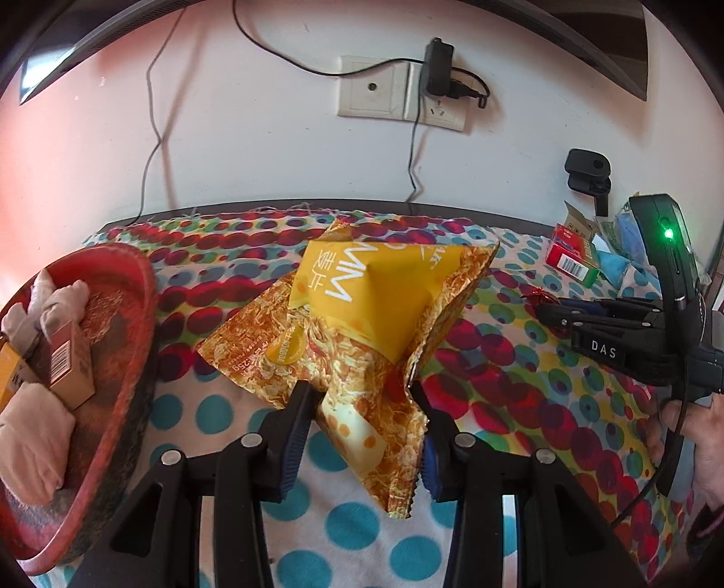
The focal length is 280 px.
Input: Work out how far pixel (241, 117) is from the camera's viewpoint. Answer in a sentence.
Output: The z-distance from the camera to pixel (241, 117) is 27.3 centimeters.
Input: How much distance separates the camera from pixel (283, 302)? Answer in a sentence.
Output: The depth at pixel (283, 302) is 13.8 centimeters.
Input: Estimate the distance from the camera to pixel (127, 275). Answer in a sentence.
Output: The distance from the camera to pixel (127, 275) is 19.8 centimeters.
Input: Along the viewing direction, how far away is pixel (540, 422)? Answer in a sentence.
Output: Looking through the camera, pixel (540, 422) is about 14.0 centimeters away.
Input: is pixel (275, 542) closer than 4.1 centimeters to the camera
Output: No.
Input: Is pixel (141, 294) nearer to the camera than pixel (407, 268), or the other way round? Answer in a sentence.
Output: Of pixel (407, 268) and pixel (141, 294), the camera is closer to pixel (407, 268).
